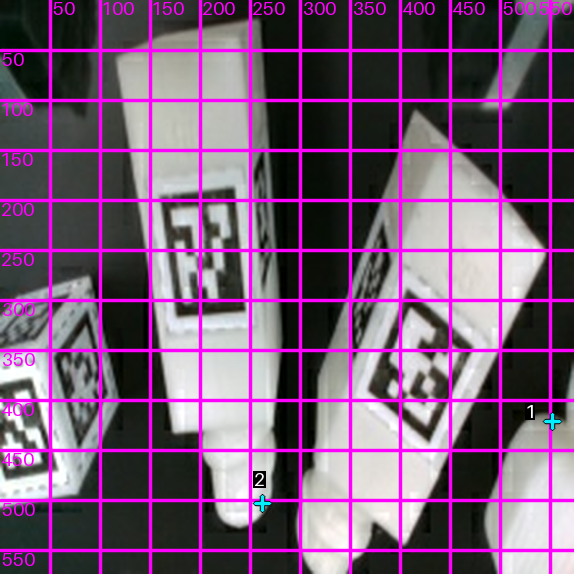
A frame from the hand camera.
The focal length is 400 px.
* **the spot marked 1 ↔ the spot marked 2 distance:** 3.7 inches
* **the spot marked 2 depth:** 5.3 inches
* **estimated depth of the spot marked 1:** 5.0 inches
